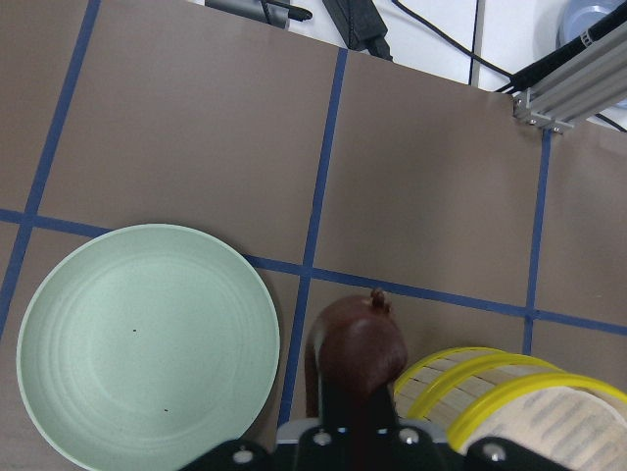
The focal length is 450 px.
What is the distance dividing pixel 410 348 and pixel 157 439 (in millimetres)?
240

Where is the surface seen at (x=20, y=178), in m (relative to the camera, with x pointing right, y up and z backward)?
(-0.251, 0.048, -0.381)

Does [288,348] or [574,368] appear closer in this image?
[288,348]

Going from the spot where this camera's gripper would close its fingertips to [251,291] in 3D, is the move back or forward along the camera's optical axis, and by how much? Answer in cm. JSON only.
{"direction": "forward", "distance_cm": 23.9}

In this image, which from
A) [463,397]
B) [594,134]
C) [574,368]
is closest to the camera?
[463,397]

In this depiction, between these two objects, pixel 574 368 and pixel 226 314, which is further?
pixel 574 368

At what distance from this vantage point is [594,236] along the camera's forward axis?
51.4 centimetres

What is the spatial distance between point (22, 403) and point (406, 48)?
21.72 inches

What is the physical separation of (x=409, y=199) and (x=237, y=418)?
0.264 m

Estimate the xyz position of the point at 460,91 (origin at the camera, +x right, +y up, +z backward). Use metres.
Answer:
(0.158, 0.158, -0.501)

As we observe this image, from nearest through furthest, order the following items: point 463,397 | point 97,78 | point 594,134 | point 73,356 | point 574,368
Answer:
point 463,397 < point 73,356 < point 97,78 < point 574,368 < point 594,134

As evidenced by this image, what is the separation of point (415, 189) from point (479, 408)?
0.754 ft

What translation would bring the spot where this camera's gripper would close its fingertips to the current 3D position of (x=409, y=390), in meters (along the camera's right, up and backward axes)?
(0.067, -0.076, -0.232)

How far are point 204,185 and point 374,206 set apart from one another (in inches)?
6.58

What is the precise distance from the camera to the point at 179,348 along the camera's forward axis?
387 mm

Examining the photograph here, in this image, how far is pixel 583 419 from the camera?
0.347 metres

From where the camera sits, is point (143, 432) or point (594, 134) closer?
point (143, 432)

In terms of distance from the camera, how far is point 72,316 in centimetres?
36.8

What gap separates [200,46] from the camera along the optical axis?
43.8 centimetres

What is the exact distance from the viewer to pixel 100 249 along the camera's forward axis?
370 mm

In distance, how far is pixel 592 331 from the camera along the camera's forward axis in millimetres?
495

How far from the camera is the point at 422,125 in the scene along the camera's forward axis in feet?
1.587

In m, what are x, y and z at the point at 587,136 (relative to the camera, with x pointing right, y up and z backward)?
(0.318, 0.115, -0.534)

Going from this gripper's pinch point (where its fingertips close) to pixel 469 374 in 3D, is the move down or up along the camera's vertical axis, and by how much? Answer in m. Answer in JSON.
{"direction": "down", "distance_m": 0.052}

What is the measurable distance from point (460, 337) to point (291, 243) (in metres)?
0.195

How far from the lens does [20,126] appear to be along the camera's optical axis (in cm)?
38.8

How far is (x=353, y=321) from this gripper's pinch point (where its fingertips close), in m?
0.030
